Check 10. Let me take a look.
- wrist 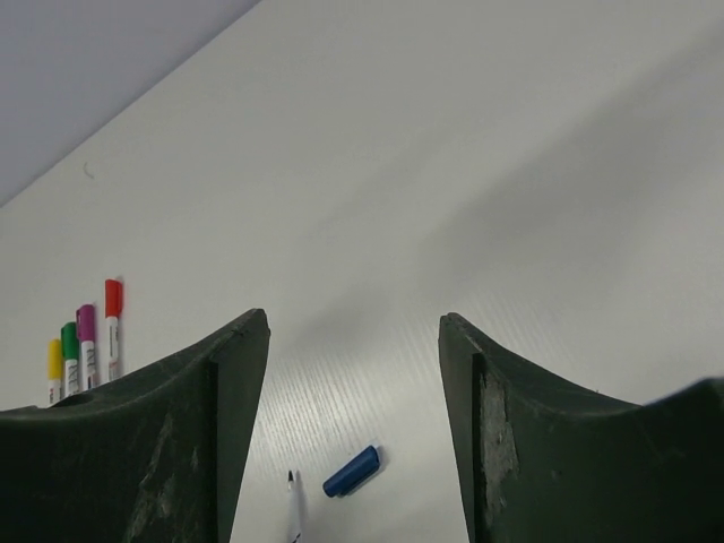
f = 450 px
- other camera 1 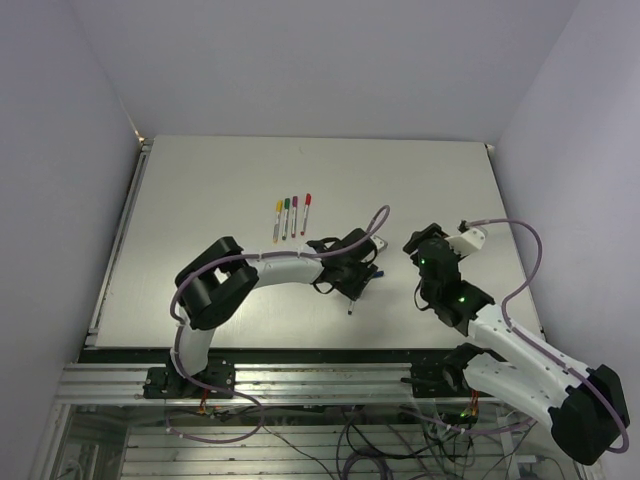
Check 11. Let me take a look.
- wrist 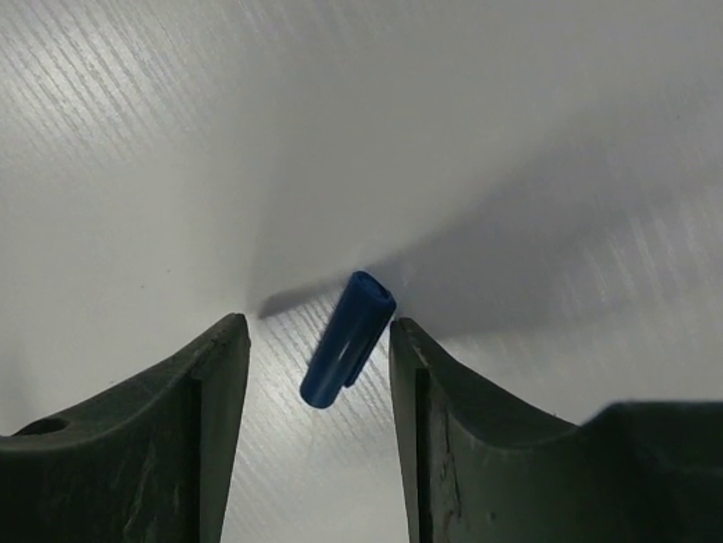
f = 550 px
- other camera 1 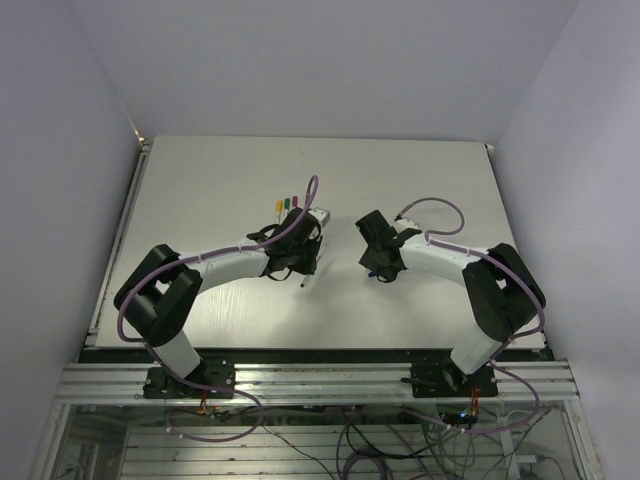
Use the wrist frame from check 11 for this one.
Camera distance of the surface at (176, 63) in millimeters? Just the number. 127
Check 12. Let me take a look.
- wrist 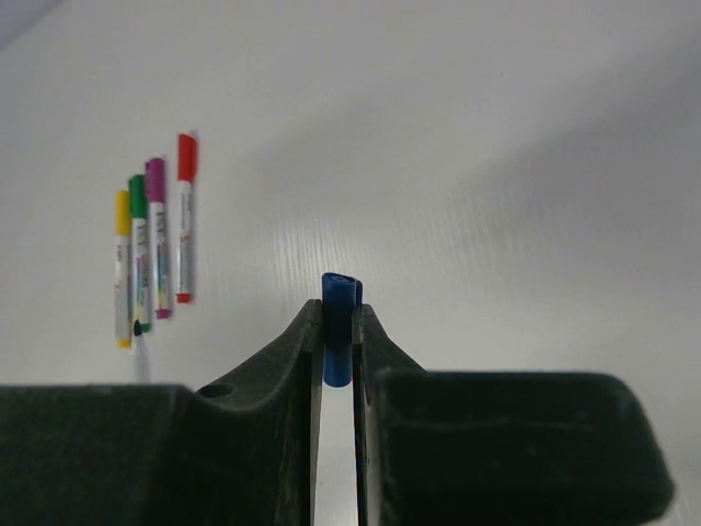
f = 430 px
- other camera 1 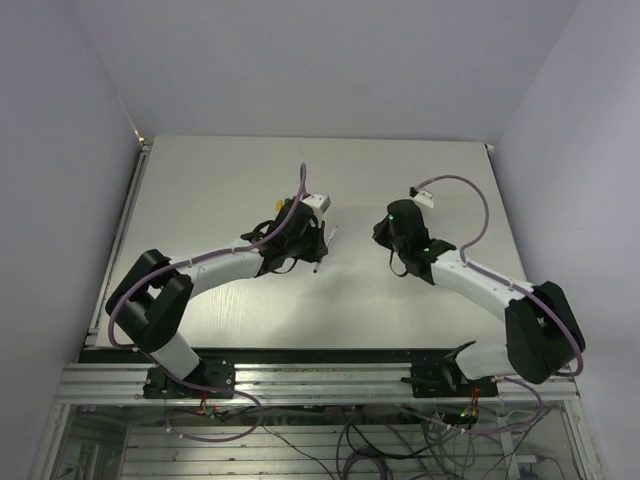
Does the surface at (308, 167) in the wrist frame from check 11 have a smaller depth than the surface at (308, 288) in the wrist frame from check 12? yes
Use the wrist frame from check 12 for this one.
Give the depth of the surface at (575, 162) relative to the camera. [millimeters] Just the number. 231
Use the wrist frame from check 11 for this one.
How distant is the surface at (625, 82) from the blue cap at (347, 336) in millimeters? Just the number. 88
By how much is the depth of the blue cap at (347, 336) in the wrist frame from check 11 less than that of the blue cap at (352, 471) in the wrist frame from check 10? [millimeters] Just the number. 134
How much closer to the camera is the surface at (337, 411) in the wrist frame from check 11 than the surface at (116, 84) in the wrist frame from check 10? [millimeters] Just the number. 366
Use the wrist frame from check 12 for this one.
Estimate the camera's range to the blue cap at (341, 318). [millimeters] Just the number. 148
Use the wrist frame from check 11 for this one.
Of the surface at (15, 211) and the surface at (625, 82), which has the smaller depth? surface at (625, 82)
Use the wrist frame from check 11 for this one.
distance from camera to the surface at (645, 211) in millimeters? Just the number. 129
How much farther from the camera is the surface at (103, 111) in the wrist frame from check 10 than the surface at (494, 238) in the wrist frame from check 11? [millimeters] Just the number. 414
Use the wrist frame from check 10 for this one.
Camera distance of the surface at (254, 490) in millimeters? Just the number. 310
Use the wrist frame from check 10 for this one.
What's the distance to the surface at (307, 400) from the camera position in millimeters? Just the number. 317
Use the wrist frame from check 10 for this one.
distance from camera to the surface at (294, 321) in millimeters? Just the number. 344
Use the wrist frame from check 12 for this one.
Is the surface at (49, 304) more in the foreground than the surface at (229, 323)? no
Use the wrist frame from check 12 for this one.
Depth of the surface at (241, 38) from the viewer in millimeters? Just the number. 353
